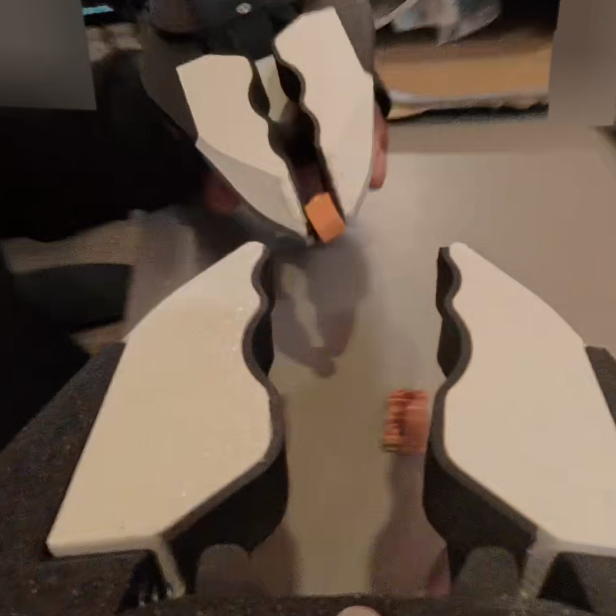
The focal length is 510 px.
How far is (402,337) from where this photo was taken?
0.786 ft

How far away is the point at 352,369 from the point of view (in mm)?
232

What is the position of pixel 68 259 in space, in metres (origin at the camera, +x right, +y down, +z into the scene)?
(-0.352, -0.076, 0.810)

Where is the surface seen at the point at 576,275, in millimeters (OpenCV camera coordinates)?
(136, -17, 245)

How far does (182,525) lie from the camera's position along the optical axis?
2.60 inches

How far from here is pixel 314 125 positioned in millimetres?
165

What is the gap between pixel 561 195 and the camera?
0.287 m

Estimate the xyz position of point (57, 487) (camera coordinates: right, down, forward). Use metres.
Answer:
(-0.032, 0.023, 0.072)

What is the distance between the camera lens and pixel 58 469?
74 millimetres

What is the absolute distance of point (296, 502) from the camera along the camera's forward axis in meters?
0.196

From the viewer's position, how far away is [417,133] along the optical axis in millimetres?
363

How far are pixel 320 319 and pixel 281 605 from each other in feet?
0.672

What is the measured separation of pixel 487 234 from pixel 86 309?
0.346m

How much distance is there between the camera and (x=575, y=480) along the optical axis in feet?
0.221
